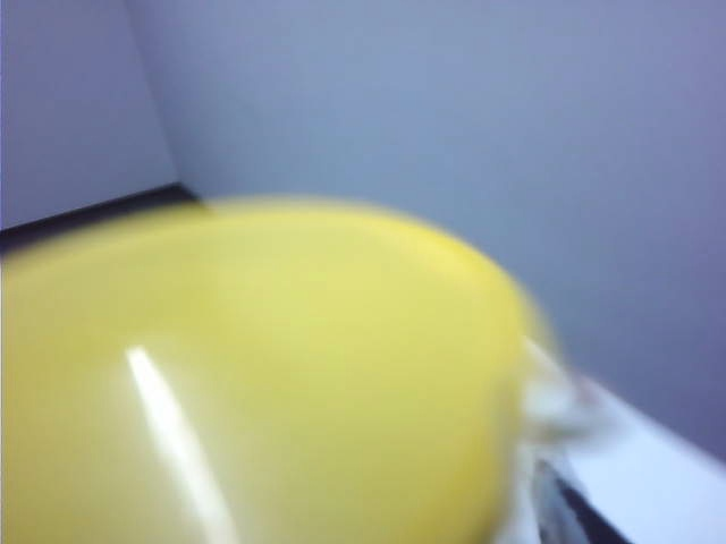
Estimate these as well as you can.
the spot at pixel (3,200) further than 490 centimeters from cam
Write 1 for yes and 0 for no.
0
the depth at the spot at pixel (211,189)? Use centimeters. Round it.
208 centimeters
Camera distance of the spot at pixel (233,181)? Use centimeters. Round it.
182 centimeters
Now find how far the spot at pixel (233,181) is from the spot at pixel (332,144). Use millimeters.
782 millimeters
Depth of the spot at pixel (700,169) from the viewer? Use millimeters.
541 millimeters
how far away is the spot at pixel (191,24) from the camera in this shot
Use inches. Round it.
63 inches
